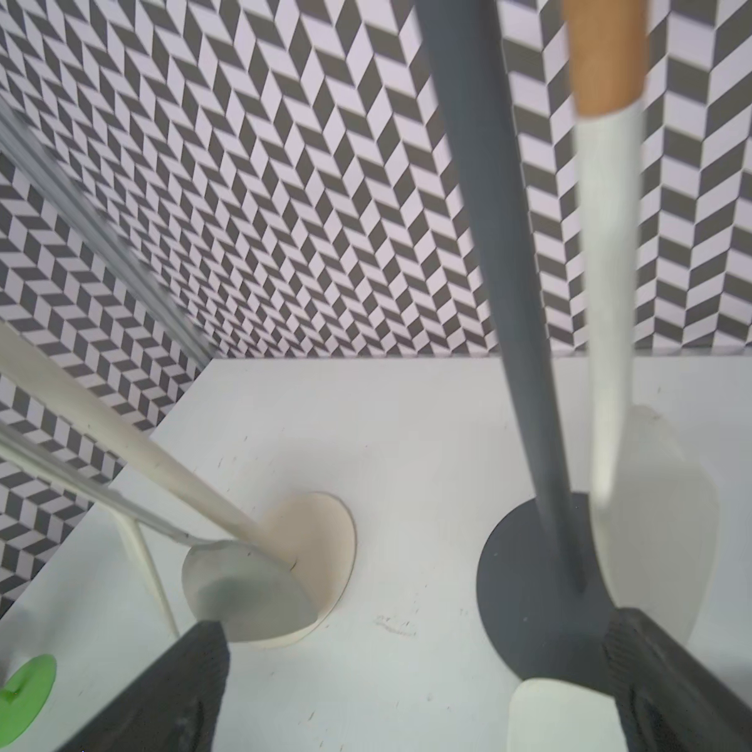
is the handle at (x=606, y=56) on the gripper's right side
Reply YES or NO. YES
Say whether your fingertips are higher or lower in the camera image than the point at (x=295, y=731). higher
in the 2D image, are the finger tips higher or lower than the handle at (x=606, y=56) lower
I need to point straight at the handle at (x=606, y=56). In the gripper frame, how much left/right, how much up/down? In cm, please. right by 3.8 cm and up by 10.5 cm
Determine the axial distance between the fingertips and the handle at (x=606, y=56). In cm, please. about 3.7 cm
